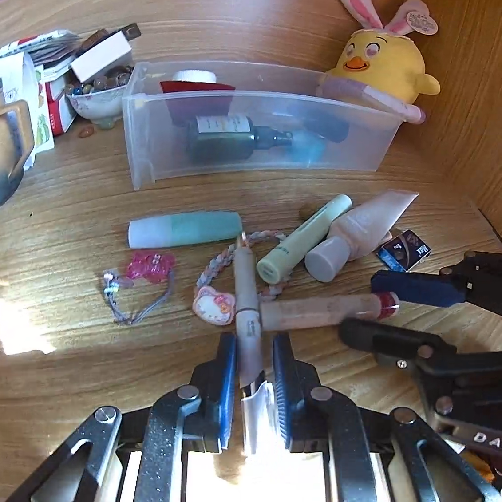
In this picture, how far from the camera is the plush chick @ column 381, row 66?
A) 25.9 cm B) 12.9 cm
A) 25.9 cm
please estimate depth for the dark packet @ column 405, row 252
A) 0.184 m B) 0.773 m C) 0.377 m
A) 0.184 m
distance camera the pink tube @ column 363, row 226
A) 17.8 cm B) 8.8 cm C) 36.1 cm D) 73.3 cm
A) 17.8 cm
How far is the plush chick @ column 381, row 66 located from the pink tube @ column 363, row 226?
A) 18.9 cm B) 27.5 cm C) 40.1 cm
B) 27.5 cm
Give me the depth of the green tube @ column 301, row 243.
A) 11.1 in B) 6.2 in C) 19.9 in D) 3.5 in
B) 6.2 in
